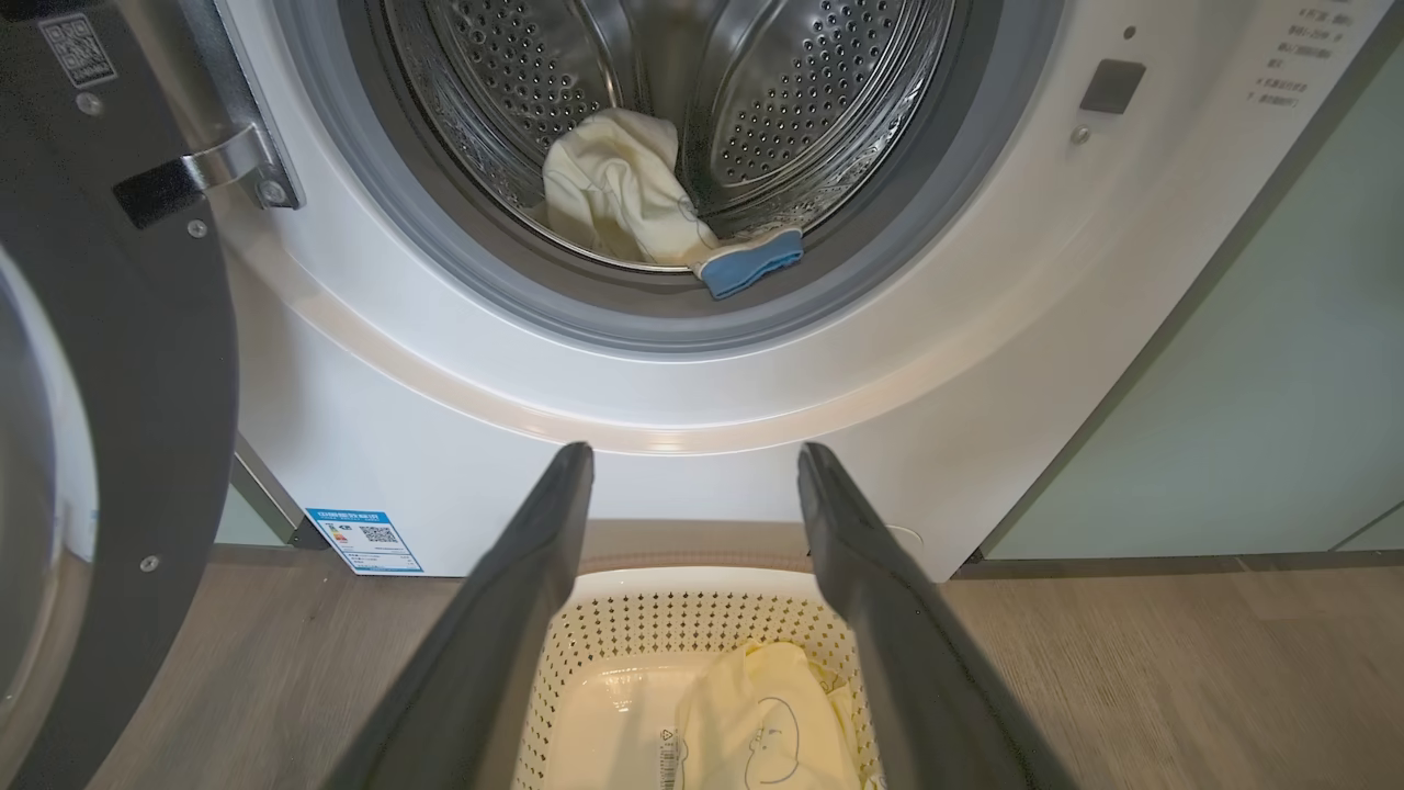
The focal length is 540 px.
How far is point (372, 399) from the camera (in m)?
0.35
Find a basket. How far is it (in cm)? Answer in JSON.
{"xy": [645, 623], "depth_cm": 47.4}
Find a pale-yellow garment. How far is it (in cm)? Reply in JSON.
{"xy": [762, 709], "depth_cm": 43.0}
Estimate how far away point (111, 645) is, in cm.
22.5
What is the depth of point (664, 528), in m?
0.46
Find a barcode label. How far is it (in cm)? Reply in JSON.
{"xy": [665, 736], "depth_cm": 46.1}
